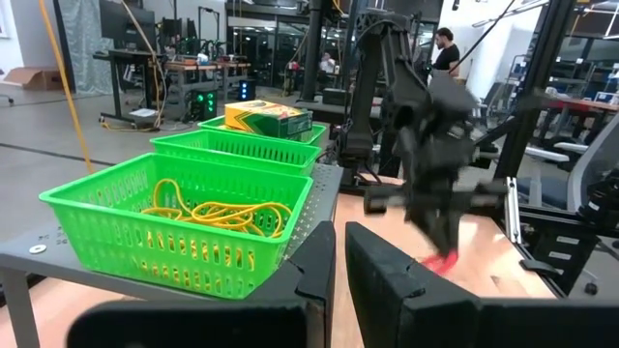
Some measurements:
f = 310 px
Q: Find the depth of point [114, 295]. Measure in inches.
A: 15.6 in.
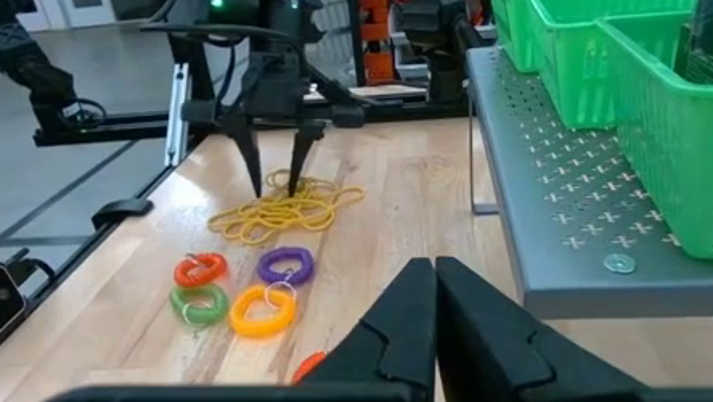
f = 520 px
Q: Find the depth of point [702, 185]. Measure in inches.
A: 5.3 in.
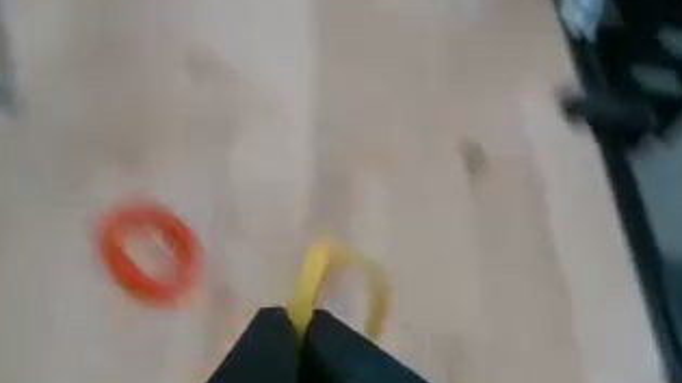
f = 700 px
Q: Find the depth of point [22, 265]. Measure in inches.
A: 12.6 in.
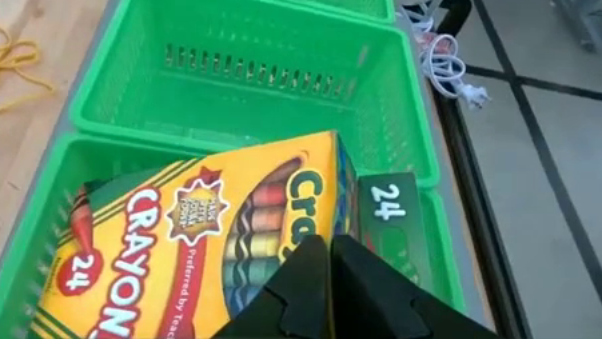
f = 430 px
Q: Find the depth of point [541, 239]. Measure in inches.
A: 64.4 in.
